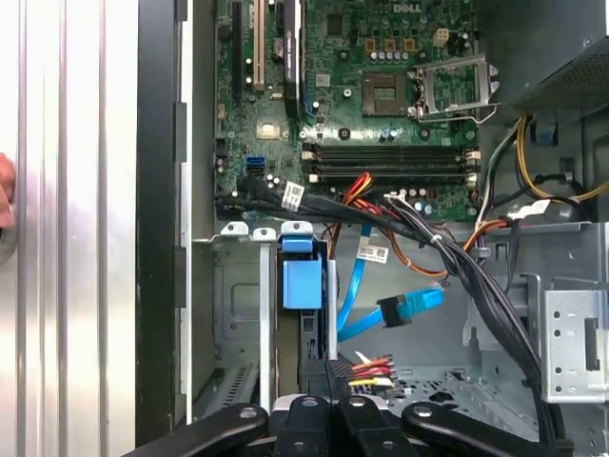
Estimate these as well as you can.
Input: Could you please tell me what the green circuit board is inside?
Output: The green circuit board is inside an open metal computer case.
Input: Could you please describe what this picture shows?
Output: It shows the inside of an opened desktop computer case, with a green circuit board, bundled cables and metal bays, and a black gripper reaching in from the bottom edge.
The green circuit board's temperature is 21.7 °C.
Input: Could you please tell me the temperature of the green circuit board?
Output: The green circuit board's temperature is 21.7 °C.
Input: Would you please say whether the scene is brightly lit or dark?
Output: The scene is brightly lit, especially on the pale ridged surface at the left.
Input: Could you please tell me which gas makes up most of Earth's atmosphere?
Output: Nitrogen makes up most of Earth's atmosphere.
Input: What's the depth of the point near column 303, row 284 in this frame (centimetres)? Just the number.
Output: 20.8
